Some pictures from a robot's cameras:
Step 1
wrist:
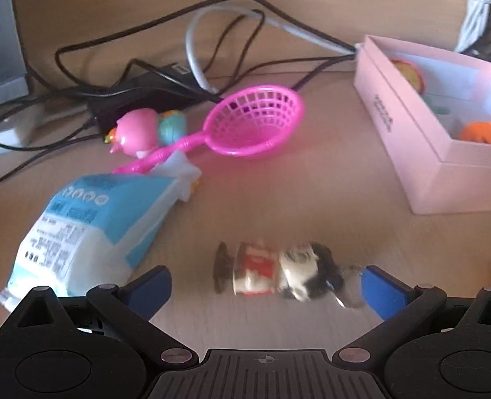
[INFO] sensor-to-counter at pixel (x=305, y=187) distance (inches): 8.6
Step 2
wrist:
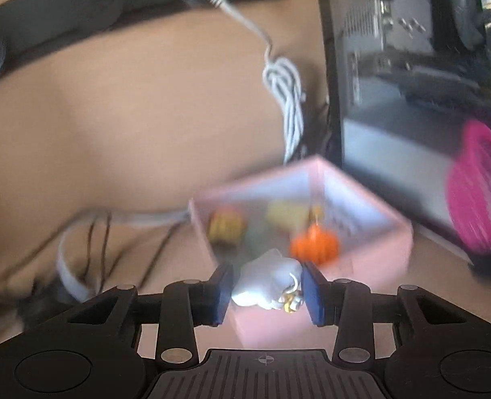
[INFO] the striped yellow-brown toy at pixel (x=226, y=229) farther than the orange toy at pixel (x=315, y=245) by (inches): 1.9
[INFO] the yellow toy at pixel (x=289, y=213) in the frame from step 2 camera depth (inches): 15.4
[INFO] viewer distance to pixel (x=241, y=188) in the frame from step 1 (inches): 8.6
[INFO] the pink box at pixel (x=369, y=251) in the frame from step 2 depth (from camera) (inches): 10.1
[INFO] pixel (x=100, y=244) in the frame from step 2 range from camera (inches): 15.4
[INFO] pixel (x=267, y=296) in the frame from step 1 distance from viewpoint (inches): 6.4
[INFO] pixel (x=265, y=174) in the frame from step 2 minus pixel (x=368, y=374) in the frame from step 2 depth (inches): 13.9
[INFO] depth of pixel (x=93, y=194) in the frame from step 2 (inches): 14.3
